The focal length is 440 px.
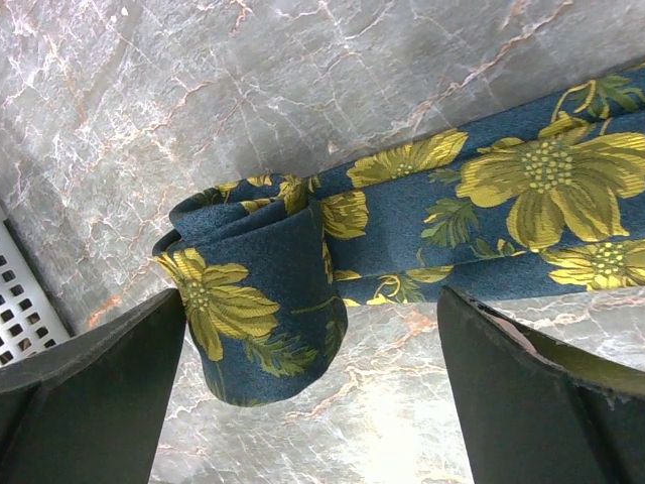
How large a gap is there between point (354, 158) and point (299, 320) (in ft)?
0.215

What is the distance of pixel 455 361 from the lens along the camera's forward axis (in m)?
0.130

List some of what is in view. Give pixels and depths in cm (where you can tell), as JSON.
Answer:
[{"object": "navy tie", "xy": [526, 202]}, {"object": "loose coil", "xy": [260, 292], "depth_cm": 11.8}]

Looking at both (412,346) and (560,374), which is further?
(412,346)

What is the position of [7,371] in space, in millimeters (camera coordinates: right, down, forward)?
(-60, 25, 81)

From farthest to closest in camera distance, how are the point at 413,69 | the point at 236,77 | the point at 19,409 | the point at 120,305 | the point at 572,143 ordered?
the point at 120,305, the point at 236,77, the point at 413,69, the point at 572,143, the point at 19,409

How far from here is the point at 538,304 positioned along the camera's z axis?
0.152 meters

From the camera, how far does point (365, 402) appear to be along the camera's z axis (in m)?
0.209

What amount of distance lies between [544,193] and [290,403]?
0.556 feet

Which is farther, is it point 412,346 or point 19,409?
point 412,346

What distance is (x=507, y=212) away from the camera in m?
0.129

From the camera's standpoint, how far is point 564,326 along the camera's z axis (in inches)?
5.97

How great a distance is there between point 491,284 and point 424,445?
0.100 meters

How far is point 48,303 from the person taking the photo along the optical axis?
28.9 cm

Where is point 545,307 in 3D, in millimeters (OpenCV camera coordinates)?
(77, 23, 151)

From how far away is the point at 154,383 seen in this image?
118 mm

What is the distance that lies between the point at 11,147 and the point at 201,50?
15.6cm

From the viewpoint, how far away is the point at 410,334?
181mm
